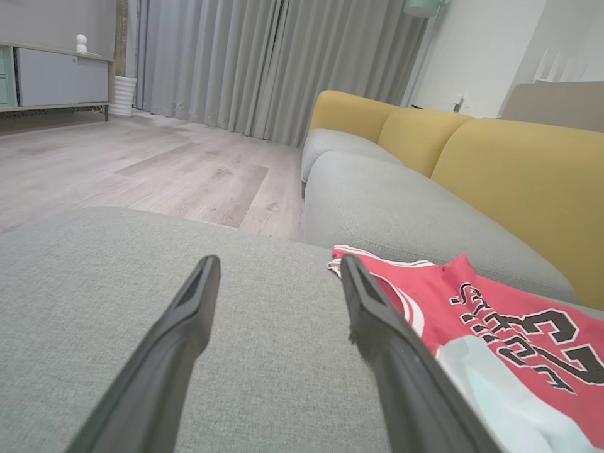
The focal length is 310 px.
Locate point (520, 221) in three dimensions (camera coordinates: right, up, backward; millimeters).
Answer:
(657, 13, -963)

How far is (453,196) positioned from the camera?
46.36 inches

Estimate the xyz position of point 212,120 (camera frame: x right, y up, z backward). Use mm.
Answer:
(-1005, 1196, -3462)

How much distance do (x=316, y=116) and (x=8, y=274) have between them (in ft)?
8.975

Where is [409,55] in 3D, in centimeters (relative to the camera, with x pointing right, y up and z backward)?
(108.8, 174.4, -325.9)

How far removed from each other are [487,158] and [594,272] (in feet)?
2.075

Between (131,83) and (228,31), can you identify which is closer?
(131,83)

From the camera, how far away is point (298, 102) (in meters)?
3.410

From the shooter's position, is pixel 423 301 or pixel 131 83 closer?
pixel 423 301

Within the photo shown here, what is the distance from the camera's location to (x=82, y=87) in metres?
2.061

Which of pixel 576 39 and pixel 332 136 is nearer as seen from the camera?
pixel 576 39

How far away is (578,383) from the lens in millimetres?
276

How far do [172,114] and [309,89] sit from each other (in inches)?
61.28

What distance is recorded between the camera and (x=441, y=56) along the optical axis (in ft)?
8.697

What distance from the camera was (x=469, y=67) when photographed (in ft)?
7.004

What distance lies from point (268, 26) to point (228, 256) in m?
3.488

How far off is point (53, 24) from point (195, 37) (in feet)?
4.564

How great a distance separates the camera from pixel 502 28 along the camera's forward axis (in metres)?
1.853

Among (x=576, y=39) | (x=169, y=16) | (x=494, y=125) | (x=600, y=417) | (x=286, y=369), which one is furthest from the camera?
(x=169, y=16)

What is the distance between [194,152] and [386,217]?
188.6 cm

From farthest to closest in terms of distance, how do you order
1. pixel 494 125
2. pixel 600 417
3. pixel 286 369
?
pixel 494 125, pixel 600 417, pixel 286 369

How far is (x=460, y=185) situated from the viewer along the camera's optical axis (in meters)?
1.348

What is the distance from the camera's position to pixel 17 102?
5.188ft
